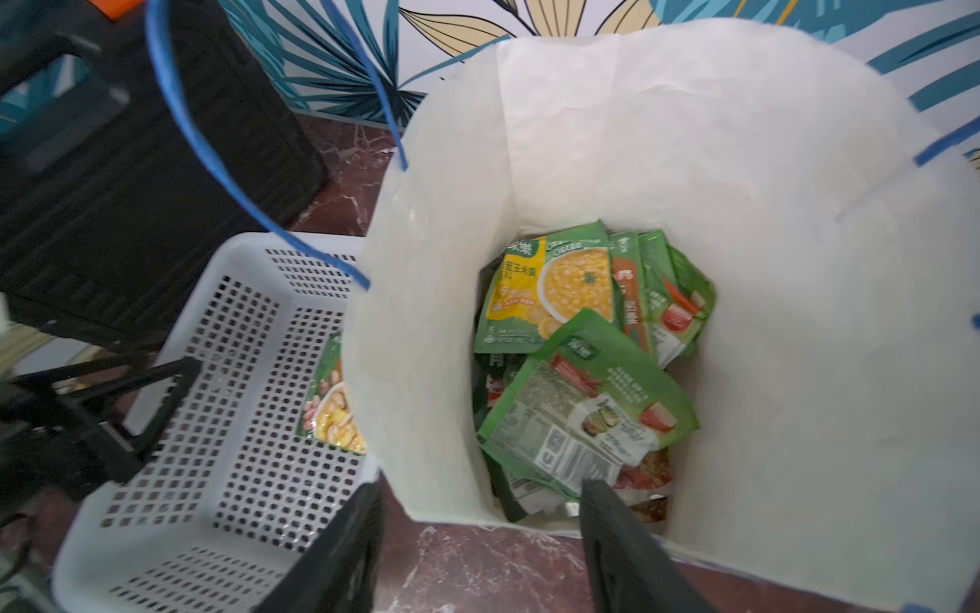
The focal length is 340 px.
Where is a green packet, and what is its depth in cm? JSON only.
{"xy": [590, 407], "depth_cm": 27.2}
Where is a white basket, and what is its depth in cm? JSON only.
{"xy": [189, 539], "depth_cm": 36.8}
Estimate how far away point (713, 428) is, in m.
0.272
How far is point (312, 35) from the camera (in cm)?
54.5
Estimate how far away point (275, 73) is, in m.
0.643
